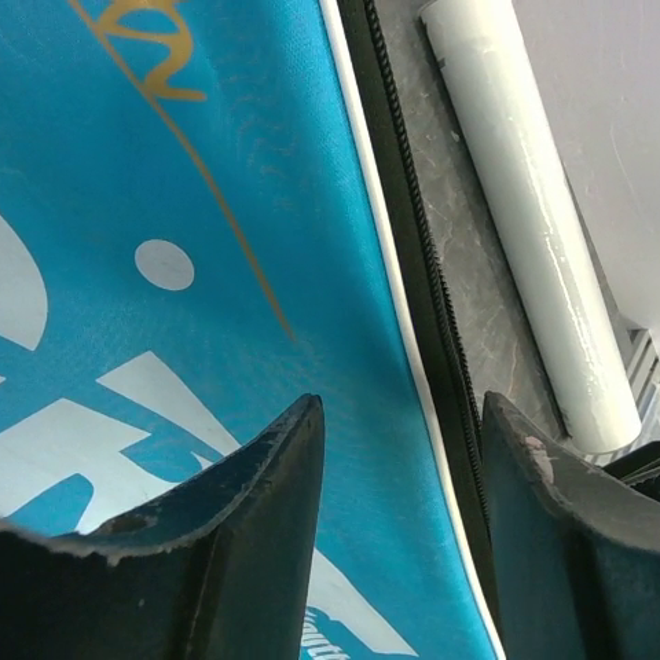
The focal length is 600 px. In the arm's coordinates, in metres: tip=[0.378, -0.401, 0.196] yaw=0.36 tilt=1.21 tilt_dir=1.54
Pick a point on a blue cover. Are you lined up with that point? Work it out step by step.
Blue cover: at (102, 278)
Going straight down, the gripper lands at: (401, 406)
Error right in the picture ~ -0.051 m
Error up in the picture ~ 0.036 m
Picture right, in the arm's axes = (cos(yaw), sin(yaw)) = (cos(0.36), sin(0.36)) = (0.936, 0.352)
Picture up, in the arm's axes = (-sin(yaw), cos(yaw)) = (-0.352, 0.936)
Move = error right * picture right + error up * picture up = -0.051 * (0.936, 0.352) + 0.036 * (-0.352, 0.936) = (-0.060, 0.016) m
Goal = tip + move = (0.378, -0.401) + (-0.060, 0.016) = (0.318, -0.385) m
Length of the move = sqrt((-0.060)**2 + 0.016**2) = 0.062 m
Lined up (within 0.02 m)? 0.062 >= 0.02, so no
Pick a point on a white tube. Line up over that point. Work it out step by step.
White tube: at (475, 35)
Going straight down, the gripper lands at: (401, 406)
Error right in the picture ~ 0.198 m
Error up in the picture ~ 0.268 m
Picture right, in the arm's axes = (cos(yaw), sin(yaw)) = (cos(0.36), sin(0.36)) = (0.936, 0.352)
Picture up, in the arm's axes = (-sin(yaw), cos(yaw)) = (-0.352, 0.936)
Move = error right * picture right + error up * picture up = 0.198 * (0.936, 0.352) + 0.268 * (-0.352, 0.936) = (0.091, 0.321) m
Goal = tip + move = (0.378, -0.401) + (0.091, 0.321) = (0.469, -0.080) m
Length of the move = sqrt(0.091**2 + 0.321**2) = 0.334 m
Lined up already (within 0.02 m)? 0.334 >= 0.02, so no
